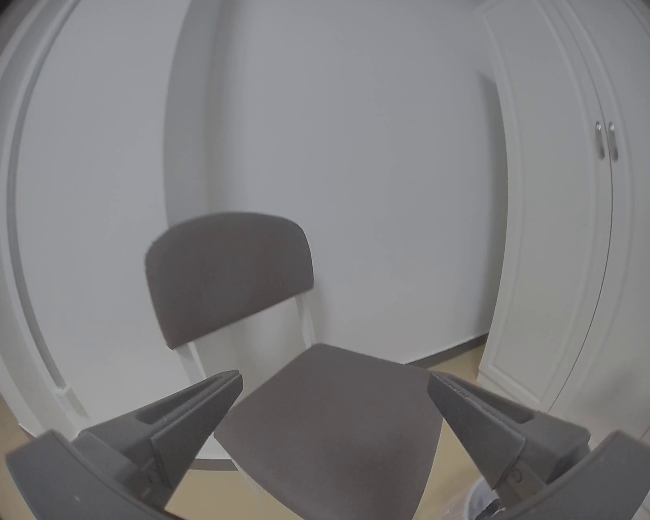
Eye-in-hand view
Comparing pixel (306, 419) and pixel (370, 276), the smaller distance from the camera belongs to pixel (306, 419).
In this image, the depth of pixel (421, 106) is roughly sixty-seven centimetres.
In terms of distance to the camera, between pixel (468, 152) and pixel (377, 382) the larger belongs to pixel (468, 152).
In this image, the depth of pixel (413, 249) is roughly seventy-eight centimetres.
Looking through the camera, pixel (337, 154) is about sixty-five centimetres away.
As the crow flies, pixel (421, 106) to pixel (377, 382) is ninety-seven centimetres.
